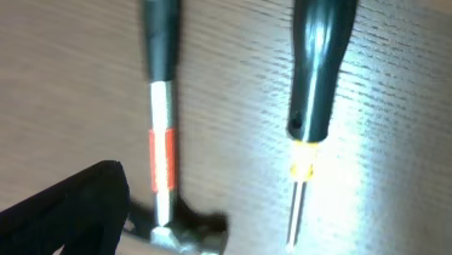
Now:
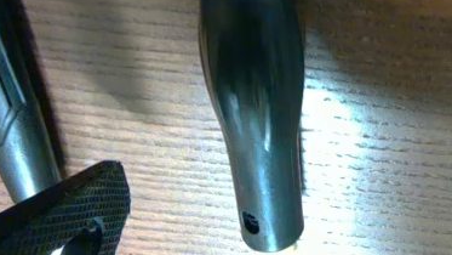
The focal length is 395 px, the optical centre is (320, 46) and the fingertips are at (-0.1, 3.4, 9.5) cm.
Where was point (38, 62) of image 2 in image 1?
out of view
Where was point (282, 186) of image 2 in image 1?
[323, 98]
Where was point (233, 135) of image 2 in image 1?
[302, 58]
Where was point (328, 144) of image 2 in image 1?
[354, 84]
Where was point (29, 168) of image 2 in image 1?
[161, 60]
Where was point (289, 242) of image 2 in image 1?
[316, 139]
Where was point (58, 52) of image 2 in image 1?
out of view
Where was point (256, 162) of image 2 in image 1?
[311, 77]
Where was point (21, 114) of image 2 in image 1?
[168, 23]
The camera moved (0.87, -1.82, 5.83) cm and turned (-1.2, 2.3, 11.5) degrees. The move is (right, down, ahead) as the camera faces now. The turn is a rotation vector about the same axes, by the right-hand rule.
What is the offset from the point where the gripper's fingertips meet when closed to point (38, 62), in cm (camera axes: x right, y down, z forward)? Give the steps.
Same point in image 1: out of view, so can't triangulate
Depth ≈ 10.8 cm
Right of the camera = (x - centre x) · depth / focal length = (38 - 320) · 10.8 / 395 = -7.7 cm
Down from the camera = (y - centre y) · depth / focal length = (62 - 46) · 10.8 / 395 = 0.4 cm
From the fingertips = (right, down, depth) - fingertips = (-7.7, 0.4, 10.8) - (-0.1, 3.4, 9.5) = (-7.6, -3.0, 1.3) cm
Is that point where the fingertips would close? no
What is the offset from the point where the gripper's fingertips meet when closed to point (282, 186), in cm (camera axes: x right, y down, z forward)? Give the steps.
Same point in image 1: (323, 98)
Lens distortion: small
Without the rotation = (323, 98) rotated by (1.2, -2.3, -11.5) degrees = (317, 90)
Disparity in y = 90 - 186 = -96 px
Pixels from centre = 90 - 46 = 44 px
Depth = (focal length · move down - pixels from centre · move ahead) / disparity = (395 · (-1.82) - 44 · 5.83) / (-96) = (-718.9 - 256.52) / (-96) = -975.42 / (-96) = 10.2 cm
Right of the camera = (x - centre x) · depth / focal length = (282 - 320) · 10.2 / 395 = -1.0 cm
Down from the camera = (y - centre y) · depth / focal length = (186 - 46) · 10.2 / 395 = 3.6 cm
From the fingertips = (right, down, depth) - fingertips = (-1.0, 3.6, 10.2) - (-0.1, 3.4, 9.5) = (-0.9, 0.2, 0.7) cm
Is that point where the fingertips would close? yes
